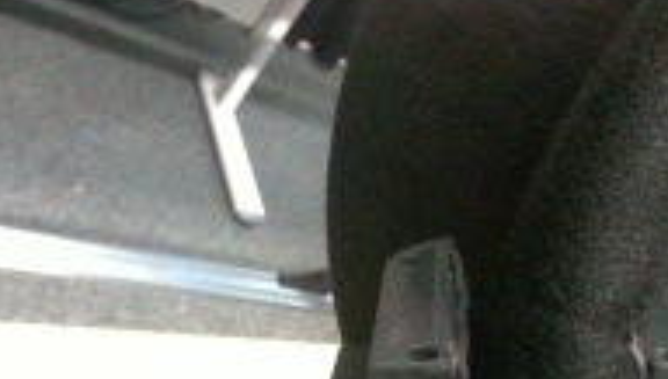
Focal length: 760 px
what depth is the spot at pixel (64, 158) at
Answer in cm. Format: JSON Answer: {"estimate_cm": 144.1}
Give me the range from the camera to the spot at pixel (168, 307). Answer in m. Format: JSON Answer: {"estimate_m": 1.314}
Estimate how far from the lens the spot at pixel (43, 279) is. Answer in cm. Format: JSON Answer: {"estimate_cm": 122.1}
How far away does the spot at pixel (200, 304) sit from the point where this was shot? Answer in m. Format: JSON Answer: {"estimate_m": 1.359}
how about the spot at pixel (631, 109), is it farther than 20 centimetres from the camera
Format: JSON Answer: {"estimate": false}
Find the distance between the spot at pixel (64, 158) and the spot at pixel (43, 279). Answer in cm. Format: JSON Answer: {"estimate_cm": 29.5}
